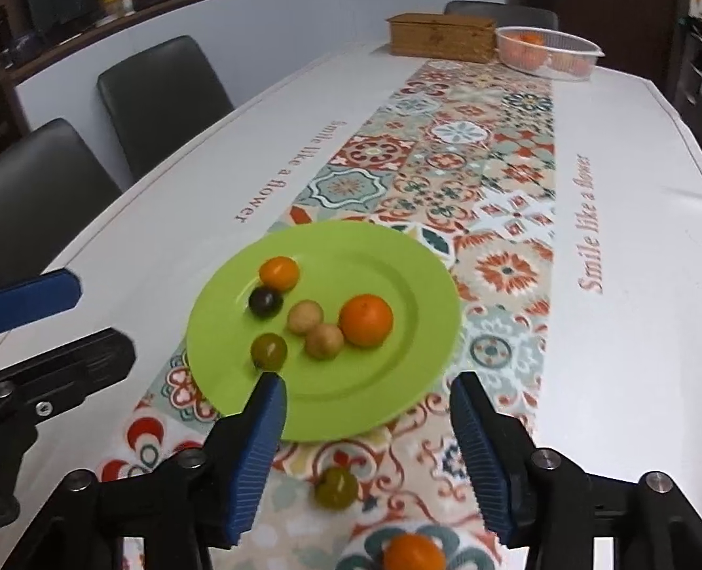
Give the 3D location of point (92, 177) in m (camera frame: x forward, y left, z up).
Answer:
(0.753, 0.587, 0.237)

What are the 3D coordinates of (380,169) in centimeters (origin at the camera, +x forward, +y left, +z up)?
(49.1, -3.7, 14.5)

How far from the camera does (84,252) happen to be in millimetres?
452

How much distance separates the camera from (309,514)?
22.3 cm

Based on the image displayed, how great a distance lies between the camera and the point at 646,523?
0.170 feet

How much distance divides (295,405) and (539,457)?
0.688 ft

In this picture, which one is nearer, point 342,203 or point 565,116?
point 342,203

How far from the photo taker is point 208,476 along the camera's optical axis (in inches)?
2.91

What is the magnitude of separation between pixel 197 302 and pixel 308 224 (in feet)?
0.43

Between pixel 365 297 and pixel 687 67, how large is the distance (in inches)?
86.65

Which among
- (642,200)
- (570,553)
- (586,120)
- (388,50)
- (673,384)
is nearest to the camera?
(570,553)

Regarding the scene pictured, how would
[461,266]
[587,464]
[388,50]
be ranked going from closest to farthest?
[587,464] < [461,266] < [388,50]

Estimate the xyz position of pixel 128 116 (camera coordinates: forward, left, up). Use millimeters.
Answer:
(875, 589, 435)

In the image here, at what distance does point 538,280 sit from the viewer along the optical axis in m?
0.33

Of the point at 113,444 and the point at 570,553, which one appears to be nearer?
the point at 570,553

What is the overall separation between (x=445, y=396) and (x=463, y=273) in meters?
0.12

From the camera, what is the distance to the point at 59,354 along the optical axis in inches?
3.85

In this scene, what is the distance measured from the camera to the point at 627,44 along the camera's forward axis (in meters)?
1.52

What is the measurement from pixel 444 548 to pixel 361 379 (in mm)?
130

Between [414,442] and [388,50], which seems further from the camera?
[388,50]

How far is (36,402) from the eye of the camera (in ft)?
0.28

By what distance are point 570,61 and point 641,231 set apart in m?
0.57

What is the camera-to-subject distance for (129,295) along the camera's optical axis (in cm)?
38.2
